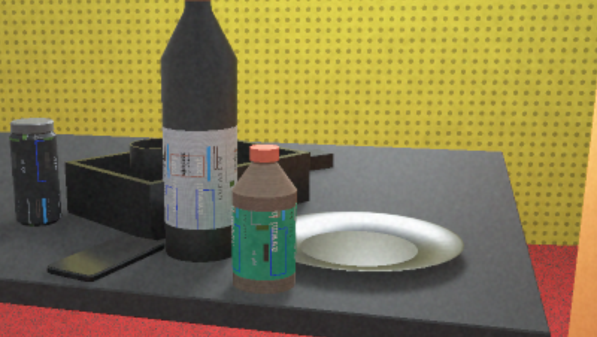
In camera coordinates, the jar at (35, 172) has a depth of 103.0 cm.
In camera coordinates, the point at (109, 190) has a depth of 104.0 cm.
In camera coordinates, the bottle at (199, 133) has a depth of 88.7 cm.
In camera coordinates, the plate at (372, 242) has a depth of 99.6 cm.
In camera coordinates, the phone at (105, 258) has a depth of 89.8 cm.
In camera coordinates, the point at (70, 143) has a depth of 166.5 cm.
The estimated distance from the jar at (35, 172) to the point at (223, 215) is 29.0 cm.
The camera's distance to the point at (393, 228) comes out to 104.0 cm.
